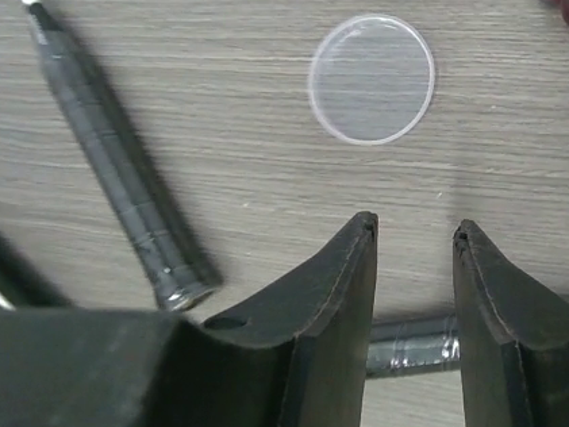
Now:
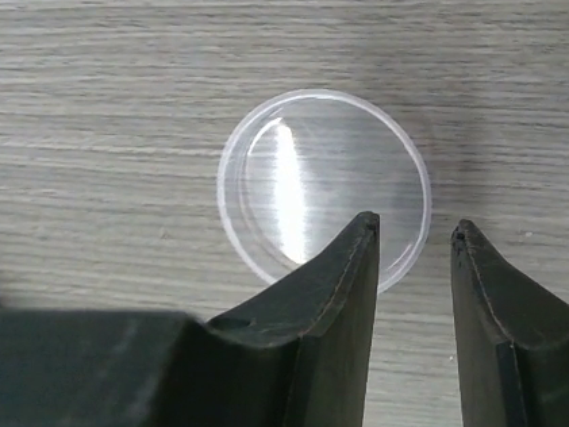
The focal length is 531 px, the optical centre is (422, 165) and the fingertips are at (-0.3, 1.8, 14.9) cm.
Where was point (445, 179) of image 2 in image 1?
[445, 72]
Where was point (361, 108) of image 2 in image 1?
[399, 31]
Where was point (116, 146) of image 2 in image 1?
[252, 56]
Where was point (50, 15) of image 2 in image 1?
out of view
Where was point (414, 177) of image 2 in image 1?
[426, 71]
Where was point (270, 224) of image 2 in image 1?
[337, 103]
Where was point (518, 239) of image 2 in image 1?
[487, 110]
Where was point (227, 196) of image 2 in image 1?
[313, 86]
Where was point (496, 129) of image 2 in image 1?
[476, 42]
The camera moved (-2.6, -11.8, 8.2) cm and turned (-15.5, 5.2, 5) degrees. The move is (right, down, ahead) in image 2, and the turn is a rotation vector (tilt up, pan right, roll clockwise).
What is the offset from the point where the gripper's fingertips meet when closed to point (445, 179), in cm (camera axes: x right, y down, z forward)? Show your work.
Same point in image 1: (445, 72)
Lens distortion: small
Without the rotation = (445, 72) rotated by (15.5, -5.2, -5) degrees = (381, -87)
Shift in y = -87 − 179 = -266 px
Pixels from centre = -87 − 165 = -252 px
Depth = (focal length × move down − pixels from centre × move ahead) ÷ shift = (531 × (-11.8) − (-252) × 8.2) ÷ (-266) = (-6265.8 − (-2066.4)) ÷ (-266) = -4199.4 ÷ (-266) = 15.8 cm
Right of the camera = (x − centre x) × depth ÷ focal length = (445 − 422) × 15.8 ÷ 531 = 0.7 cm
Down from the camera = (y − centre y) × depth ÷ focal length = (179 − 165) × 15.8 ÷ 531 = 0.4 cm
Offset = (right, down, depth) − fingertips = (0.7, 0.4, 15.8) − (-0.3, 1.8, 14.9) = (1.0, -1.4, 0.9) cm
Between the fingers? no
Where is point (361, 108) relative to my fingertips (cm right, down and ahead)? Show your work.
Same point in image 1: (399, 31)
Lens distortion: small
Without the rotation = (399, 31) rotated by (15.5, -5.2, -5) degrees = (325, -134)
Shift in y = -134 − 108 = -242 px
Pixels from centre = -134 − 165 = -299 px
Depth = (focal length × move down − pixels from centre × move ahead) ÷ shift = (531 × (-11.8) − (-299) × 8.2) ÷ (-242) = (-6265.8 − (-2451.8)) ÷ (-242) = -3814 ÷ (-242) = 15.8 cm
Right of the camera = (x − centre x) × depth ÷ focal length = (361 − 422) × 15.8 ÷ 531 = -1.8 cm
Down from the camera = (y − centre y) × depth ÷ focal length = (108 − 165) × 15.8 ÷ 531 = -1.7 cm
Offset = (right, down, depth) − fingertips = (-1.8, -1.7, 15.8) − (-0.3, 1.8, 14.9) = (-1.5, -3.5, 0.9) cm
Between the fingers? no
